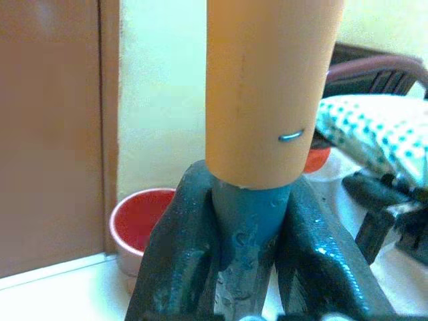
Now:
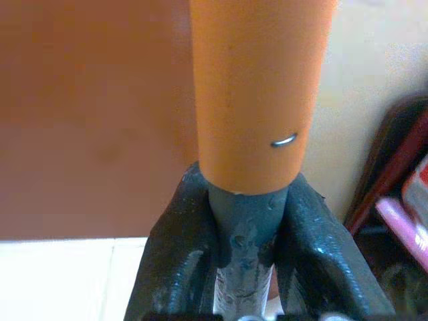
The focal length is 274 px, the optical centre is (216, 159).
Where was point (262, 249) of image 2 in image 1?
on the gripper
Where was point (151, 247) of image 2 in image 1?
on the gripper
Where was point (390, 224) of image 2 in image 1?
hidden
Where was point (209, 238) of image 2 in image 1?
on the gripper
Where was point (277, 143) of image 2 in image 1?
moved
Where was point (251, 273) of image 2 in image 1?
on the gripper
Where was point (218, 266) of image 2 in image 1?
on the gripper
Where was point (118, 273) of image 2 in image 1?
out of view
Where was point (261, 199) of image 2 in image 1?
on the gripper
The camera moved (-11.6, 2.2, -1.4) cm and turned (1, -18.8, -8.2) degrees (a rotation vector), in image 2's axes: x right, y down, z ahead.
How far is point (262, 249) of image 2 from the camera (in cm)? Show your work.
Match in image 1: it moves with the camera, so can't triangulate
Depth ≈ 7.3 cm
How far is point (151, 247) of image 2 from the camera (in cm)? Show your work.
Match in image 1: it moves with the camera, so can't triangulate
Depth ≈ 6.2 cm
